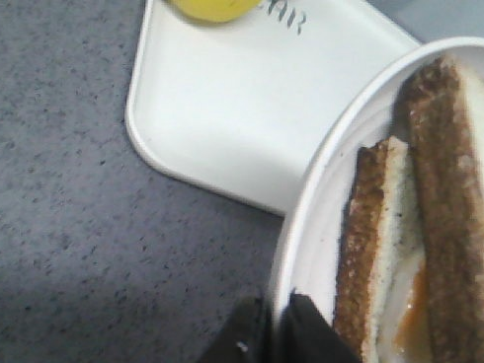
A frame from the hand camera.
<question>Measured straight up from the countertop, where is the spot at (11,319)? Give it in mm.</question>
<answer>0</answer>
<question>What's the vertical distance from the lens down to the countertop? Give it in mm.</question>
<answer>240</answer>
